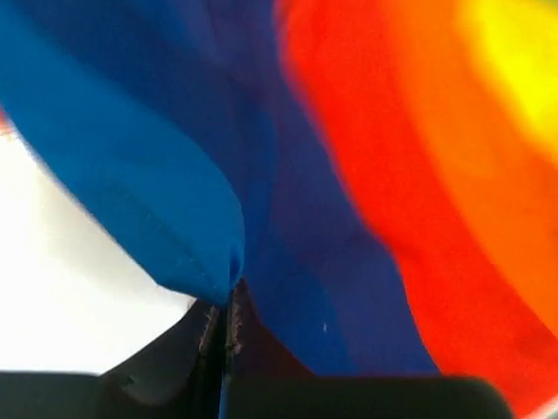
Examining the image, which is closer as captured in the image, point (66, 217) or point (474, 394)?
point (474, 394)

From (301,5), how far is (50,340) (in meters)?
0.239

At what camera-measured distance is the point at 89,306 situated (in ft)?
0.965

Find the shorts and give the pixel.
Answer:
(173, 186)

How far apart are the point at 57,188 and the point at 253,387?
27.5 cm

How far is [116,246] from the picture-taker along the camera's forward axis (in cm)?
29.5

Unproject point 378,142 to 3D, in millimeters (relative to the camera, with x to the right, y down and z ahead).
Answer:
(55, -37, 282)

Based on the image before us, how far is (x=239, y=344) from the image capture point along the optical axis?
91 mm

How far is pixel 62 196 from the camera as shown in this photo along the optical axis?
0.917 feet

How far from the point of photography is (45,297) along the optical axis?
0.929 ft

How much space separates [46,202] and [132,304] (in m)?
0.080

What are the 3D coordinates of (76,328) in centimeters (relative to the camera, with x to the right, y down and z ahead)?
(-12.3, 7.2, 29.3)

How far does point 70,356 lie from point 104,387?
29.5cm

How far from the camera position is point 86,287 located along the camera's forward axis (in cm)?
29.2

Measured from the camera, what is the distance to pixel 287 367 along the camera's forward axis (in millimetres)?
83

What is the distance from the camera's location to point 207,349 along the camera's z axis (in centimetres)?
9.2
